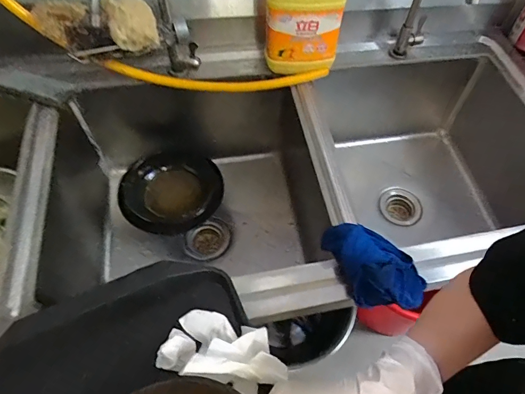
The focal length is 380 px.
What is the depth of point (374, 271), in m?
0.570
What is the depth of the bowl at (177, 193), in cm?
88.3
